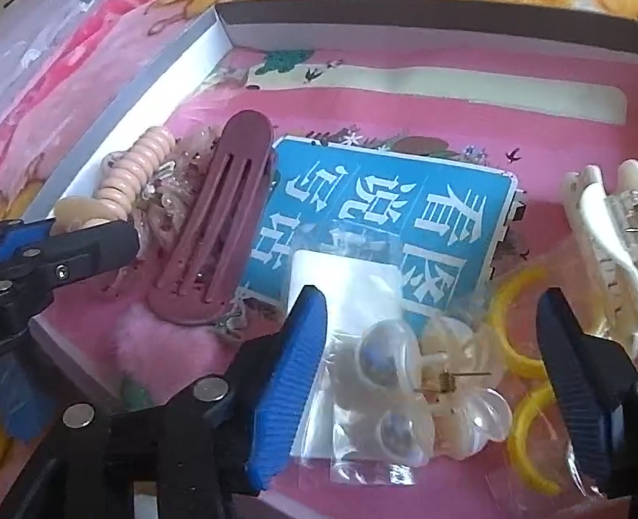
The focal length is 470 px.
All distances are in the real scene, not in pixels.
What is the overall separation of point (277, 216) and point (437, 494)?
130 millimetres

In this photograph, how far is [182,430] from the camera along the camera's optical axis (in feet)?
0.24

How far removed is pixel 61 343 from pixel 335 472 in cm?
15.6

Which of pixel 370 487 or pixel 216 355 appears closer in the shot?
pixel 370 487

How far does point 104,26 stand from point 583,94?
0.50 meters

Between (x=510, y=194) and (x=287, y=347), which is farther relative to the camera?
(x=510, y=194)

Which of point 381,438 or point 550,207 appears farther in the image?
point 550,207

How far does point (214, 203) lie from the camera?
201mm

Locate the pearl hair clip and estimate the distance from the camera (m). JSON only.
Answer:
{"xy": [428, 399], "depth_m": 0.122}

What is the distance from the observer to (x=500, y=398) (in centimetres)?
11.8

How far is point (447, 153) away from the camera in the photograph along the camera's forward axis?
0.19m

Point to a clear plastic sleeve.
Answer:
[344, 292]

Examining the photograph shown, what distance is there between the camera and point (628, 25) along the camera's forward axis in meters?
0.16

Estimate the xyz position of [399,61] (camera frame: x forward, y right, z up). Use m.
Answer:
(0.237, 0.041, 0.107)

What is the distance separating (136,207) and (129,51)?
261mm

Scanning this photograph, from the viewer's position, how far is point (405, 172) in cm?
19.6

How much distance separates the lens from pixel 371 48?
0.810 feet

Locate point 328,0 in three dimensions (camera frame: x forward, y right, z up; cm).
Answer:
(24.1, 0.0, 14.6)

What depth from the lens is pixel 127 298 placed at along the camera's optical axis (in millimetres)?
210
